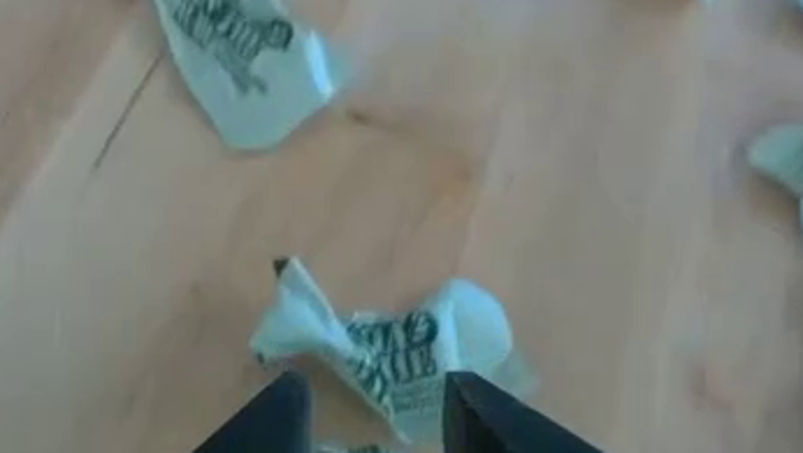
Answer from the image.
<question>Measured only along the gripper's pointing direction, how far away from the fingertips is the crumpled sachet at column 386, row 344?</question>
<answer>The crumpled sachet at column 386, row 344: 1.3 inches.</answer>
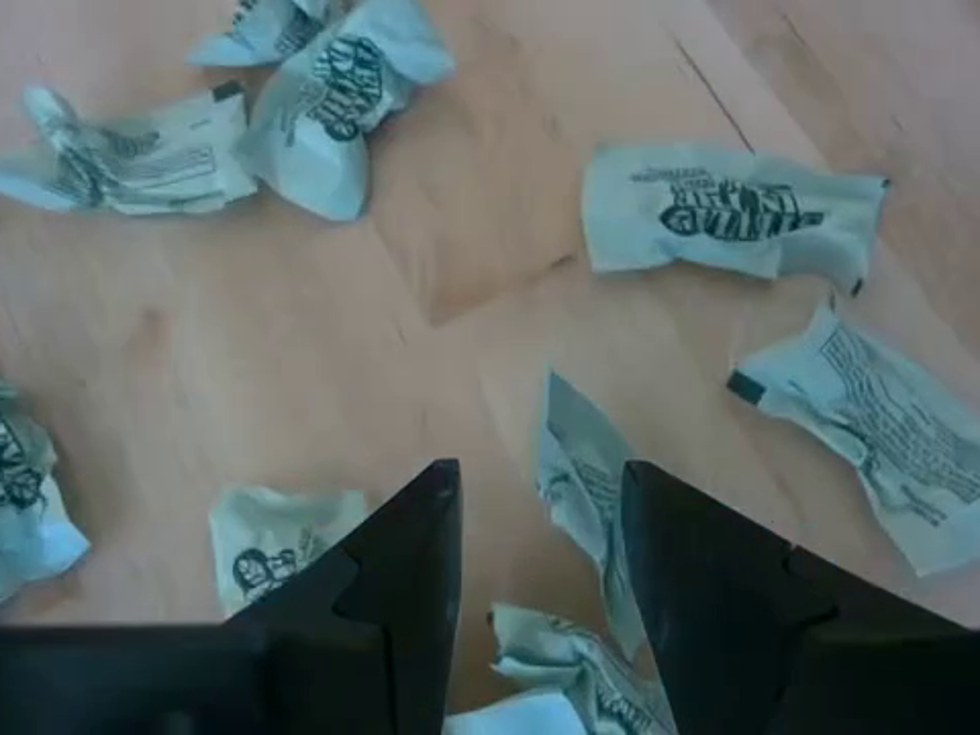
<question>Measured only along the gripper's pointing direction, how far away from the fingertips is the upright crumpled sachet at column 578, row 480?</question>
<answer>The upright crumpled sachet at column 578, row 480: 0.4 inches.</answer>
